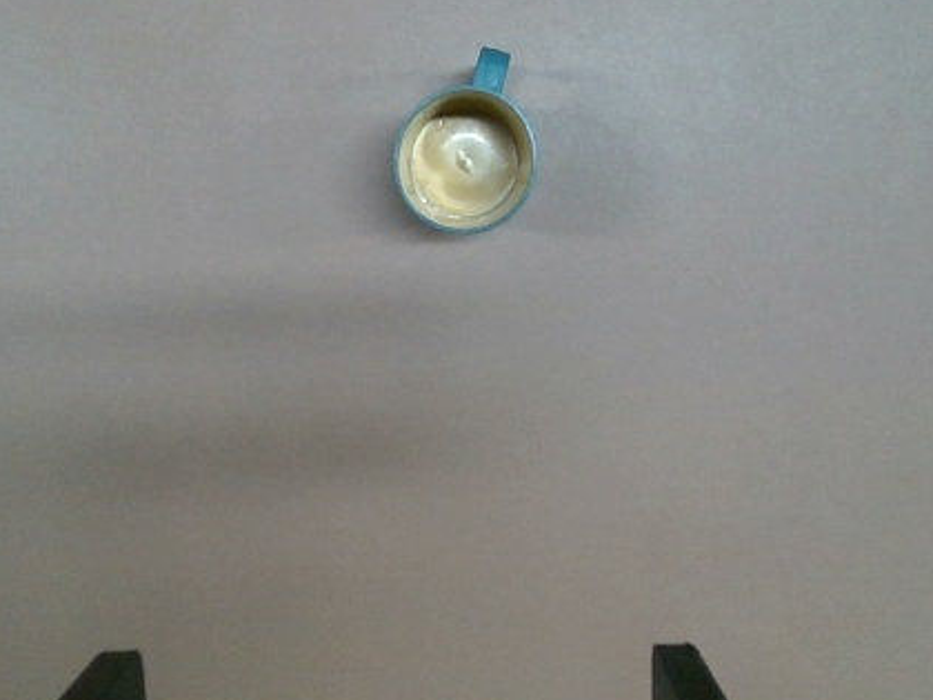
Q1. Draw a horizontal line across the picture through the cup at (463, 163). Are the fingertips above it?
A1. no

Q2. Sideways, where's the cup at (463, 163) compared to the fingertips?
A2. 16 mm to the right

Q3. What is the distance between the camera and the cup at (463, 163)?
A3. 572 mm

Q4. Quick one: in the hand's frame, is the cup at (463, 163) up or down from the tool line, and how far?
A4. 133 mm up

